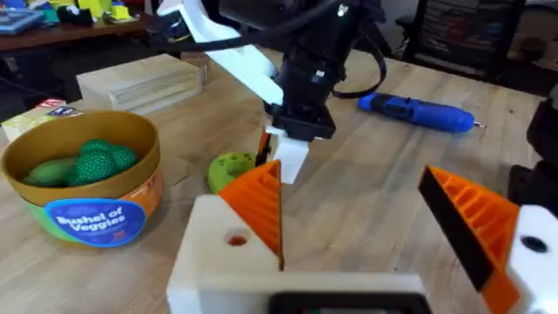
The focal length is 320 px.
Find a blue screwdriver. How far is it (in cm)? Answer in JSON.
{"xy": [445, 118], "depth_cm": 56.7}
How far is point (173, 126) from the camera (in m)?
0.540
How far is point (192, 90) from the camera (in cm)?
63.4
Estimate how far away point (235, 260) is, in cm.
10.3
